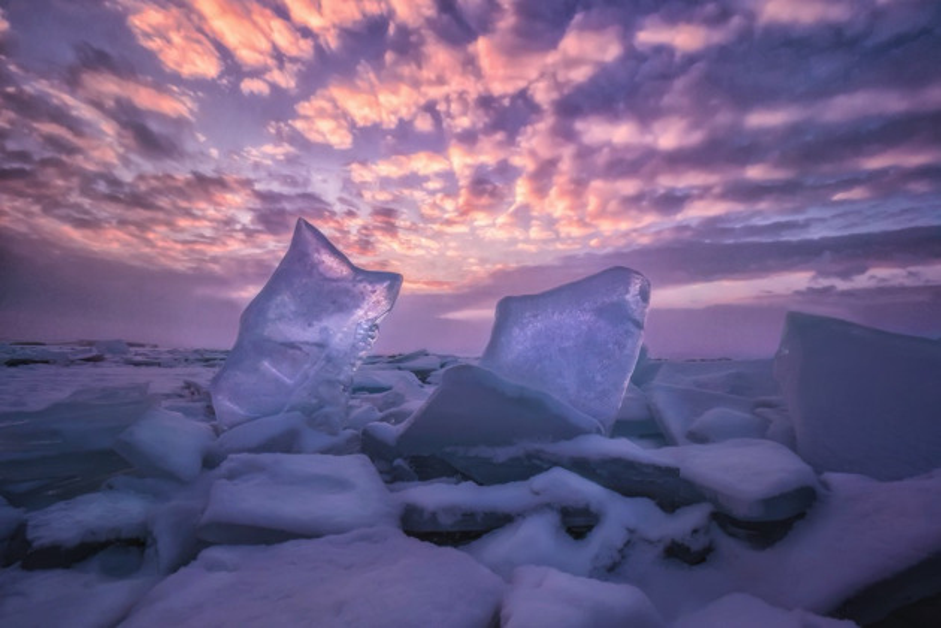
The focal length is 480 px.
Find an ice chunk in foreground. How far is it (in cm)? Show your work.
Position in the image: (660, 471)
Edges: (439, 453), (816, 486)
Apparent size = √((816 − 439)² + (486 − 453)²) = 378 px
Physical size ≈ 98.0 cm
Distance = focal length × physical size ÷ apparent size = 480 × 98.0 ÷ 378 = 124.4 cm
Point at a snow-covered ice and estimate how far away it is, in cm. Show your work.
Position in the image: (489, 414)
Edges: (404, 425), (593, 419)
Apparent size = √((593 − 404)² + (425 − 419)²) = 189 px
Physical size ≈ 56.5 cm
Distance = focal length × physical size ÷ apparent size = 480 × 56.5 ÷ 189 = 143.5 cm
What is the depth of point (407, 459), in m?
1.54
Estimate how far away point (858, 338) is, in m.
1.50
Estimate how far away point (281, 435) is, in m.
1.73
